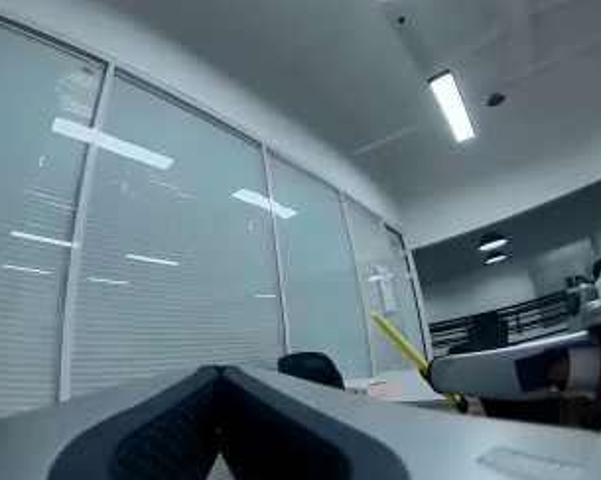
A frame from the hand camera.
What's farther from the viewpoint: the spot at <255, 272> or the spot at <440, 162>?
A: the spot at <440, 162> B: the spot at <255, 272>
A
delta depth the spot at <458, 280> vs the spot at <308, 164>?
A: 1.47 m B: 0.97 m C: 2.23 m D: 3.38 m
C
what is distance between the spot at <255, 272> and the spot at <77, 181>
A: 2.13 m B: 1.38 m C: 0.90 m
C
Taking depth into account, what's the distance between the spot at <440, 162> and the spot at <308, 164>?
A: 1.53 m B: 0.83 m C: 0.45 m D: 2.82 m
D
